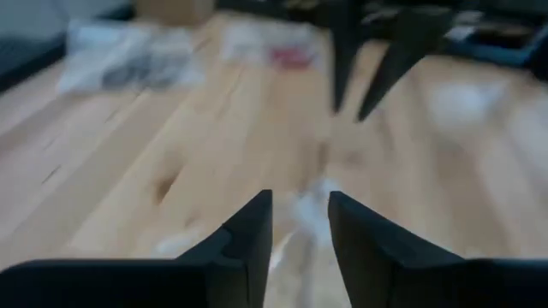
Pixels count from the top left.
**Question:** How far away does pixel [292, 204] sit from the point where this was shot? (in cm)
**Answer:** 24.4 cm

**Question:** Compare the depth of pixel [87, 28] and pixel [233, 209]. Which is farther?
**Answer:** pixel [87, 28]

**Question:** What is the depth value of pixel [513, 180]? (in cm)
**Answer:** 30.2 cm

